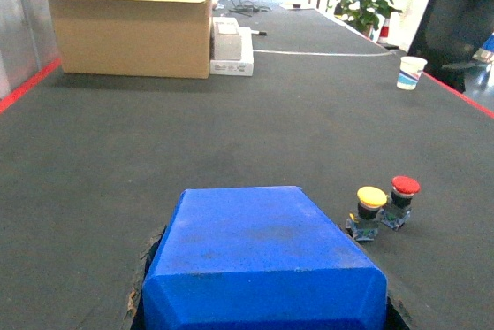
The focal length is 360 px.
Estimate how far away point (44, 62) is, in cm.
118.6
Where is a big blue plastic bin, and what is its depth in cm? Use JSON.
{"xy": [260, 272], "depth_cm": 6.6}
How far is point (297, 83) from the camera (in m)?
1.13
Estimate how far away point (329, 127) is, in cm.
87.3
